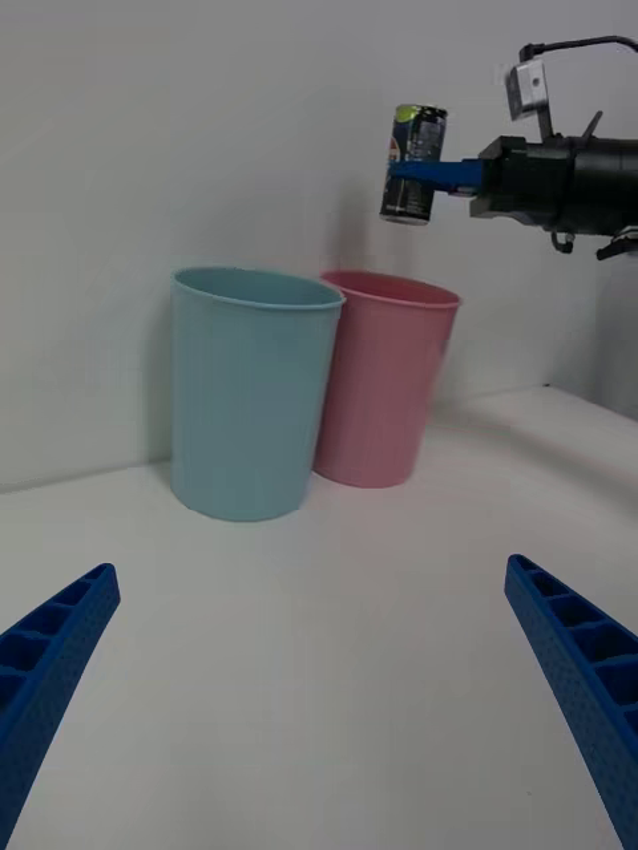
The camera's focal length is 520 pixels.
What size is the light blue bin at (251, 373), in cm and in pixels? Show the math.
True size ≈ 25.8 cm
Opposite edges: (230, 518), (260, 271)
Apparent size = √((260 - 230)² + (518 - 271)²) = 249 px
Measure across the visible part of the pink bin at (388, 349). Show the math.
True size ≈ 25.2 cm
Opposite edges: (383, 486), (391, 276)
Apparent size = √((391 - 383)² + (486 - 276)²) = 210 px
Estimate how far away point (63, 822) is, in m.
0.249
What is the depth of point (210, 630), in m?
0.370
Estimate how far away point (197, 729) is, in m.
0.300
